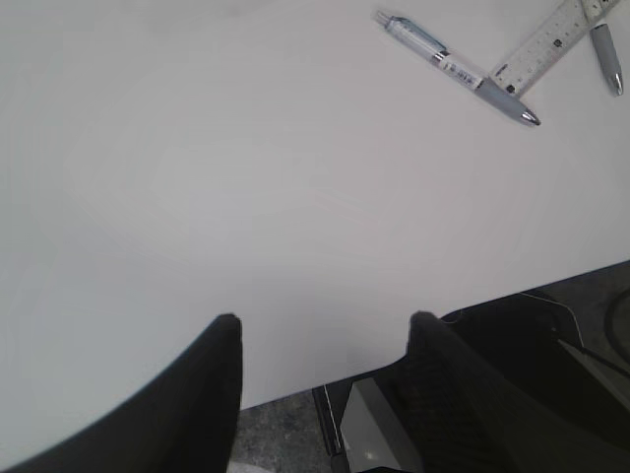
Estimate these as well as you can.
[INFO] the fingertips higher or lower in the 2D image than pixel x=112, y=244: lower
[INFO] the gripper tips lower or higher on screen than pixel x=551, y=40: lower
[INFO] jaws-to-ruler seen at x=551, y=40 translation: right: 0.177 m, up: 0.067 m, forward: 0.301 m
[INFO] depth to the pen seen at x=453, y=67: 0.366 m
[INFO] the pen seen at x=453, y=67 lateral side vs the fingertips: right
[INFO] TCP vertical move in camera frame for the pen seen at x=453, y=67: up
